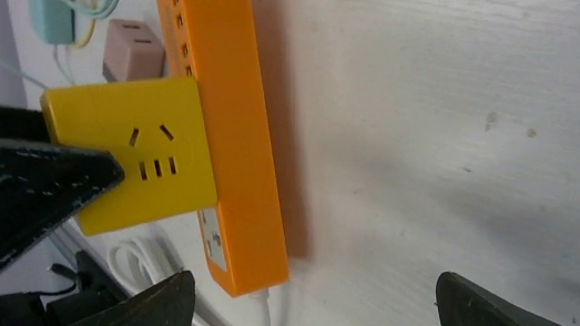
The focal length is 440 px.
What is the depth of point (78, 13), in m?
0.392
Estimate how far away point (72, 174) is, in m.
0.160
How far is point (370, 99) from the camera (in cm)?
19.0
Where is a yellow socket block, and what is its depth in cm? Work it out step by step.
Position in the image: (146, 122)
Endpoints: (116, 82), (144, 222)
Apparent span = sqrt((144 - 116)**2 + (222 - 82)**2) = 143 px
Real span ~ 5.8 cm
Depth = focal length * real span / apparent span = 440 * 5.8 / 143 = 17.8 cm
